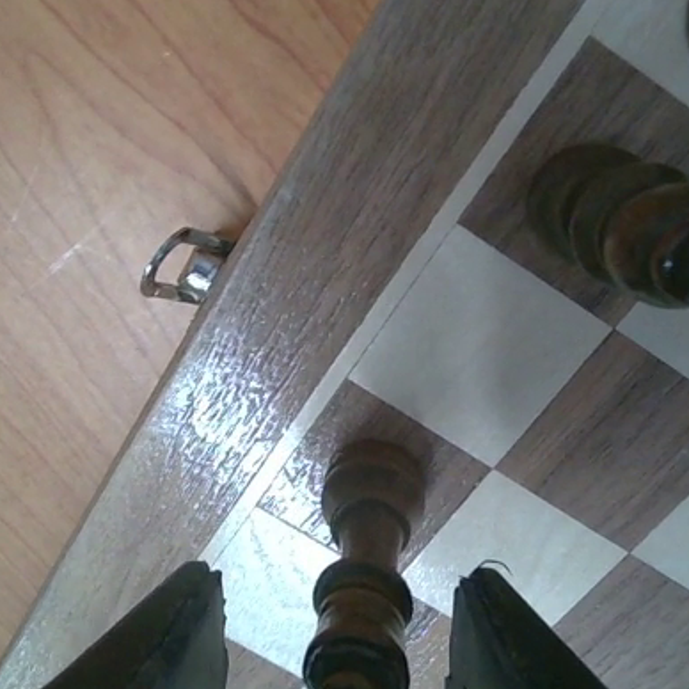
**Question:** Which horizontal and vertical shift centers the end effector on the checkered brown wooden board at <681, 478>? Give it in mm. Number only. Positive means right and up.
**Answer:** (56, 4)

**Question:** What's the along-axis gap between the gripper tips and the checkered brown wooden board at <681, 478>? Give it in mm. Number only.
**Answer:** 25

